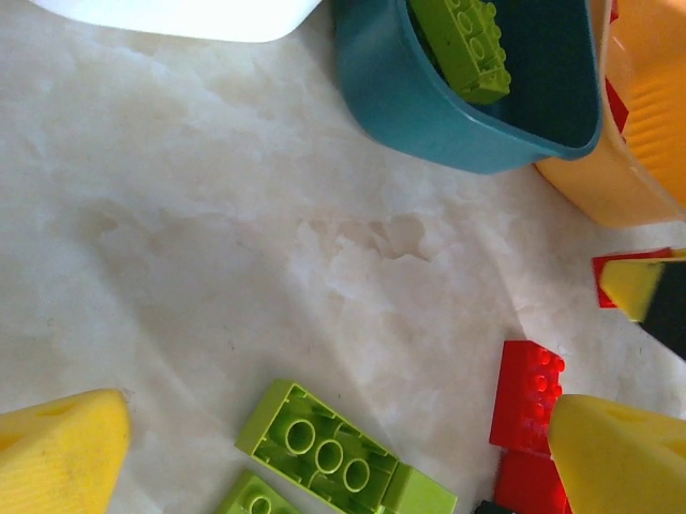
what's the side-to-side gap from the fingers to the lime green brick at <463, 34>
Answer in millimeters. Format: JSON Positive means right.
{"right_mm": 69}
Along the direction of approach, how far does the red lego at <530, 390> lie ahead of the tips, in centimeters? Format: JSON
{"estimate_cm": 11.6}
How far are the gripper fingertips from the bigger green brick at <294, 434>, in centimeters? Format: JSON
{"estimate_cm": 8.5}
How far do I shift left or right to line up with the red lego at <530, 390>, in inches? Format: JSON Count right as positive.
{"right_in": 4.4}
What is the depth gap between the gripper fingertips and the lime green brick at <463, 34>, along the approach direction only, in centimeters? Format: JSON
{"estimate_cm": 19.8}
